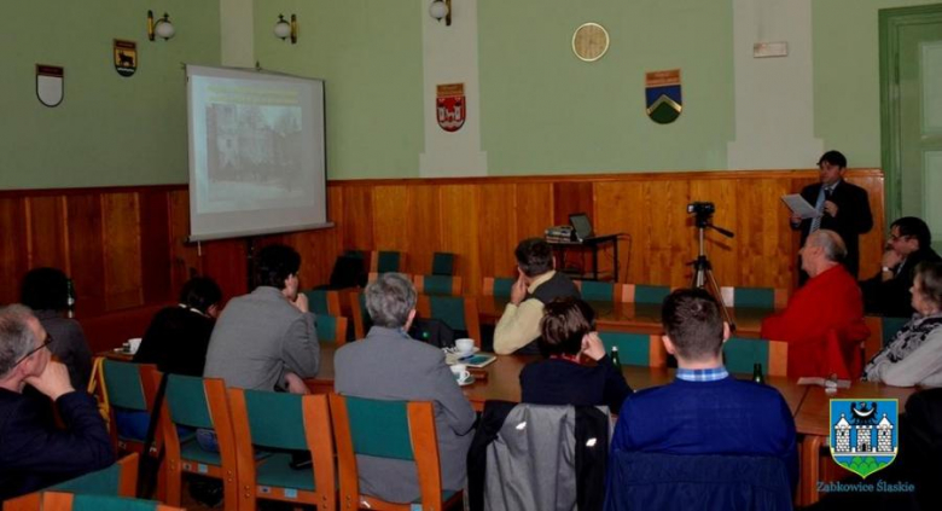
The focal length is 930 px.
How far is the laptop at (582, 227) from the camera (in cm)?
885.9
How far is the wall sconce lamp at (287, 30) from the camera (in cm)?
1047.7
